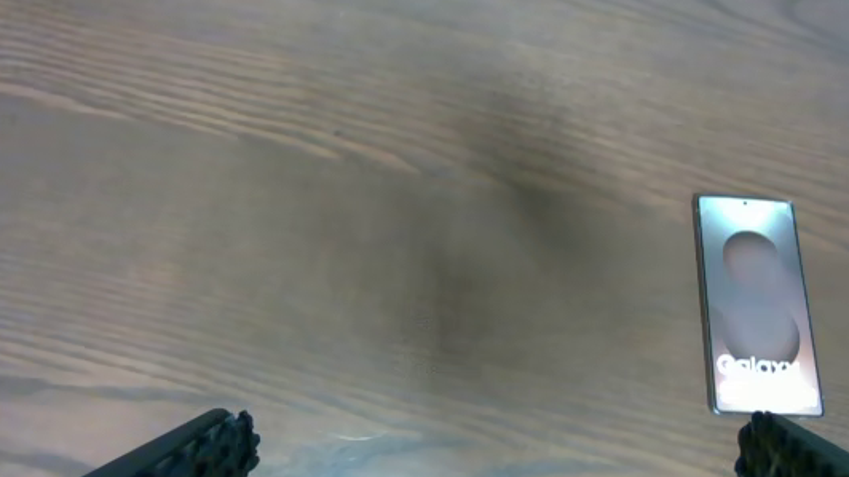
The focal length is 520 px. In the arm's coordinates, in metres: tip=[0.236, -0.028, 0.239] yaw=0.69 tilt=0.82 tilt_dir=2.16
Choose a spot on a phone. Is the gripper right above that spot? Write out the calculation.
Phone: at (757, 324)
Going straight down, the gripper lands at: (452, 452)
Gap right in the picture ≈ 0.217 m
Gap up in the picture ≈ 0.088 m
Picture right, in the arm's axes = (cos(yaw), sin(yaw)) = (cos(0.69), sin(0.69)) = (0.771, 0.637)
Picture up, in the arm's axes = (-sin(yaw), cos(yaw)) = (-0.637, 0.771)
Move = gap right × picture right + gap up × picture up = 0.217 × (0.771, 0.637) + 0.088 × (-0.637, 0.771) = (0.111, 0.206) m
Target = tip + move = (0.236, -0.028) + (0.111, 0.206) = (0.347, 0.178) m
Length of the move = √(0.111² + 0.206²) = 0.234 m
Lined up (within 0.02 m)? 0.234 ≥ 0.02, so no
